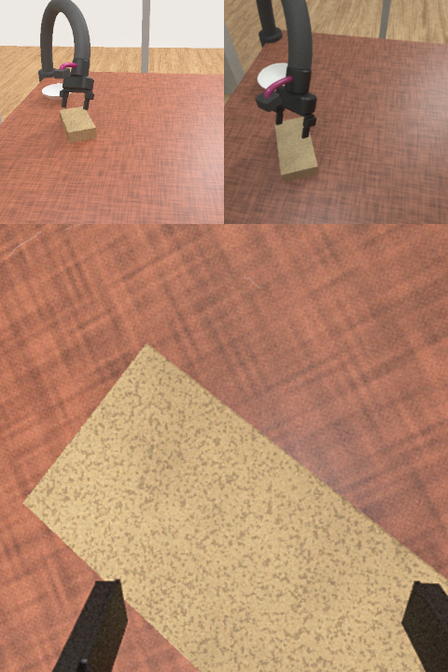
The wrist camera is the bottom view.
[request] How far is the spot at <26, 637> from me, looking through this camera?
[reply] 18.0 cm
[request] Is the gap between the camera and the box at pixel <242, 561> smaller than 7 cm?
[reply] No
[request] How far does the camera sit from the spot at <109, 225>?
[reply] 20.5 cm
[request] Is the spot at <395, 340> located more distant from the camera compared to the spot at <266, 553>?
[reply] Yes
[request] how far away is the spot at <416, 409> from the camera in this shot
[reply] 16.0 cm
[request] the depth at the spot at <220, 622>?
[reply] 12.7 cm
